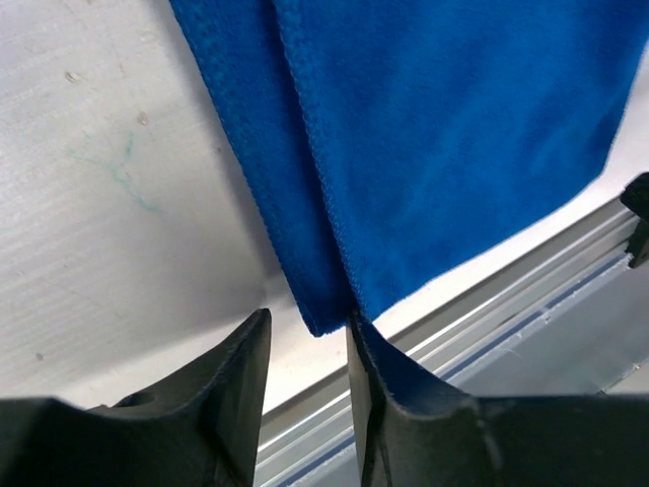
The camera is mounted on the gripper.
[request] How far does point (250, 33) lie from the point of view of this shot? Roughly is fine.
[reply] Around 0.09 m
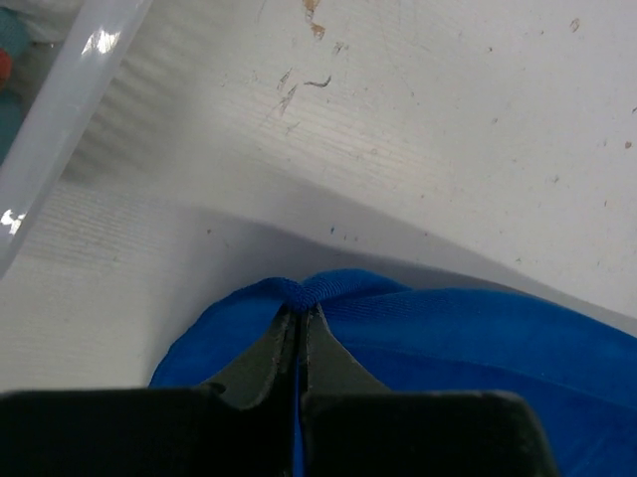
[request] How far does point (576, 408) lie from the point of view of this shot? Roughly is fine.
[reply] Around 0.35 m
